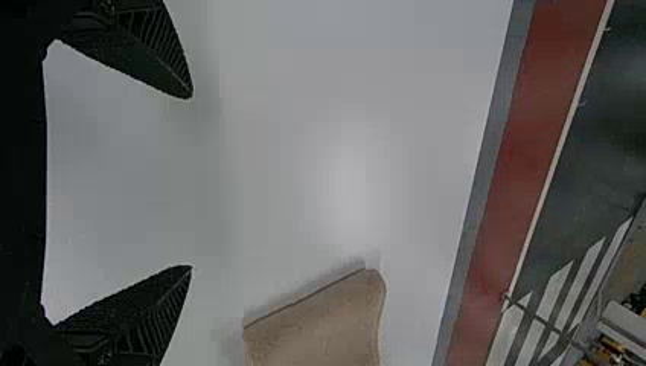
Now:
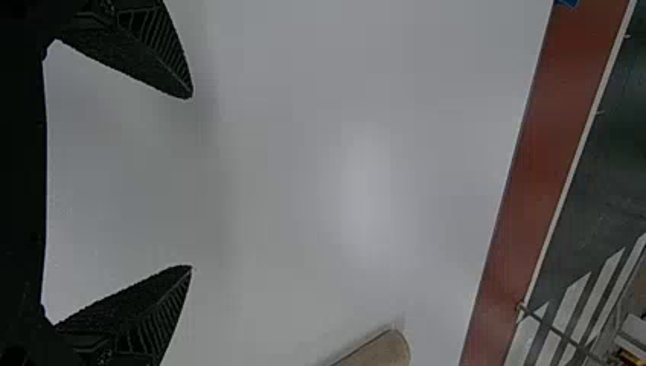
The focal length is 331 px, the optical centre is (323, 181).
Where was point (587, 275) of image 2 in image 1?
[569, 264]
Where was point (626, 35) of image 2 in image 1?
[607, 28]
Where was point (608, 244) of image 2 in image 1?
[590, 234]
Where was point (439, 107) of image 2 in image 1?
[400, 95]
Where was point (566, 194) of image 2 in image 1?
[548, 185]
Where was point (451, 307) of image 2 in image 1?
[424, 297]
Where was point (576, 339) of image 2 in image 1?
[559, 327]
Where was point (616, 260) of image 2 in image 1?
[597, 249]
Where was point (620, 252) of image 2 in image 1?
[601, 241]
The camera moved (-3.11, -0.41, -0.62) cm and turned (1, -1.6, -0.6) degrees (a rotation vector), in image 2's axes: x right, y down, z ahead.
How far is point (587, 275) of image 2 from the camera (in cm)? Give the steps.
Same point in image 1: (569, 264)
Lens distortion: small
Without the rotation = (569, 264) rotated by (-1, 1.6, 0.6) degrees = (584, 275)
Disparity in x = 584 - 587 = -3 px, too small to triangulate
Depth: about 380.0 cm
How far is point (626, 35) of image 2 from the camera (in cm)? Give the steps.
Same point in image 1: (607, 28)
Lens distortion: small
Without the rotation = (607, 28) rotated by (-1, 1.6, 0.6) degrees = (623, 34)
Disparity in x = 623 - 626 = -3 px, too small to triangulate
Depth: about 221.4 cm
